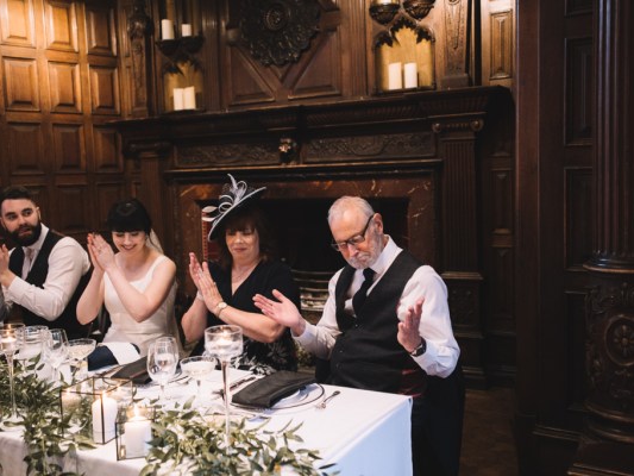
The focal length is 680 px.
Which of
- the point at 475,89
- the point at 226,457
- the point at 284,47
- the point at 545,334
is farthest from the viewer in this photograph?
the point at 284,47

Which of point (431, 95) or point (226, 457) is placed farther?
point (431, 95)

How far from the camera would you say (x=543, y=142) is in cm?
277

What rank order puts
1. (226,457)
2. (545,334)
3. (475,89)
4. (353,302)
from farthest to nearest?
(475,89) > (545,334) > (353,302) > (226,457)

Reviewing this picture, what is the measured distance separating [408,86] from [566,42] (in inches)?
70.0

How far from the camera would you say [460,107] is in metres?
4.14

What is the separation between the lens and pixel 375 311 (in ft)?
7.82

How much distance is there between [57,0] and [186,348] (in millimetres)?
2894

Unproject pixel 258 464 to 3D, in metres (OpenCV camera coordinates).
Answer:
(-0.12, 0.48, 1.44)

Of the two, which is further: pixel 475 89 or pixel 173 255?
pixel 173 255

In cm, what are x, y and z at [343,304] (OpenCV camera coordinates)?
(10, 25, 256)

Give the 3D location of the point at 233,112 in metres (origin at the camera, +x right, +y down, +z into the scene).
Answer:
(-0.61, -0.92, 4.97)

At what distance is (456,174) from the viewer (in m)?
4.25

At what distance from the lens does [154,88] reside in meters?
5.57

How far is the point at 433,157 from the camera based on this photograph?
4393 millimetres

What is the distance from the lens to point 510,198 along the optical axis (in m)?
4.26

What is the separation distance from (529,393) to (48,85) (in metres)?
4.26

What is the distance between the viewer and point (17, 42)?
5104 millimetres

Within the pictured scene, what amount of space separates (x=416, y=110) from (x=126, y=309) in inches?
92.6

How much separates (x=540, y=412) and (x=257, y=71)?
3.30 metres

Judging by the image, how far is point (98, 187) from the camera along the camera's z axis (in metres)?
5.65

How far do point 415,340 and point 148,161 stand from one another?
12.9 ft
